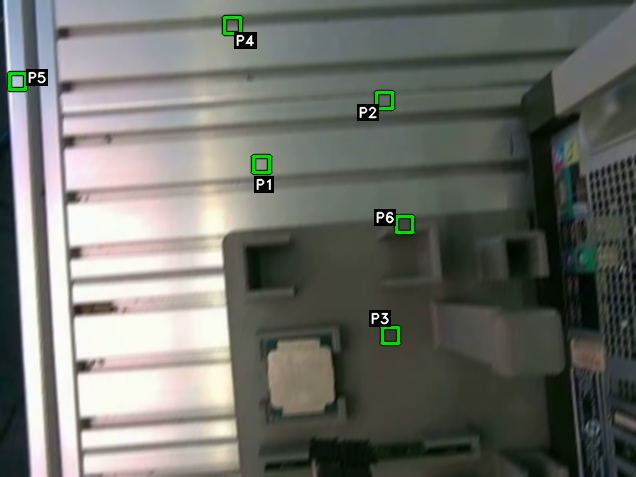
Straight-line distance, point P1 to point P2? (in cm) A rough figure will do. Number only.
10
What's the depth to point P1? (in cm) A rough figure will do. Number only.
37
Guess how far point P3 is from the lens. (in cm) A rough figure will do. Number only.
36
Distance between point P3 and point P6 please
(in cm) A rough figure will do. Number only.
8
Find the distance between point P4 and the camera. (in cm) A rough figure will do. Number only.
38
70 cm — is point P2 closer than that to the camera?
Yes.
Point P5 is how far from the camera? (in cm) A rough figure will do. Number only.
37
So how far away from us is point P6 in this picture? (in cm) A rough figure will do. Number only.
33
